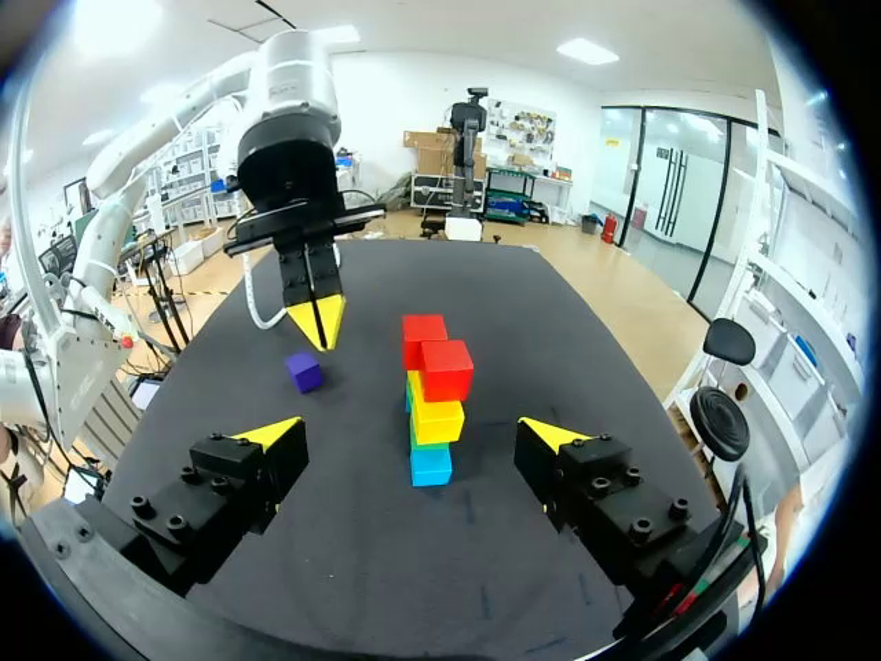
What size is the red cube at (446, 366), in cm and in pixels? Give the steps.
Actual span ≈ 4.0 cm
Opposite edges: (446, 340), (446, 400)
Span in the image = 400 - 340 = 60 px
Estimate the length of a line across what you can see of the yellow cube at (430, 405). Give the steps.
Actual span ≈ 3.2 cm
Opposite edges: (412, 408), (460, 402)
Span in the image = sqrt((460 - 412)^2 + (408 - 402)^2) = 48 px
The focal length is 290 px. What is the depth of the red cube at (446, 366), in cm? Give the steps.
Depth = focal length * actual span / span in the image = 290 * 4.0 / 60 = 19.3 cm
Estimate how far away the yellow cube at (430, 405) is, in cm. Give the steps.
Depth = focal length * actual span / span in the image = 290 * 3.2 / 48 = 19.3 cm
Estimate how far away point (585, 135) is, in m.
3.43
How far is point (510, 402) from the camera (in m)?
0.30
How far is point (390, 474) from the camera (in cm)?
22.9
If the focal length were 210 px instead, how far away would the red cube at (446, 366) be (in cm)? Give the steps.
Depth = focal length * actual span / span in the image = 210 * 4.0 / 60 = 14.0 cm
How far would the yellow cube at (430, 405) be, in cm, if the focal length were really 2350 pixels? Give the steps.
Depth = focal length * actual span / span in the image = 2350 * 3.2 / 48 = 156.7 cm
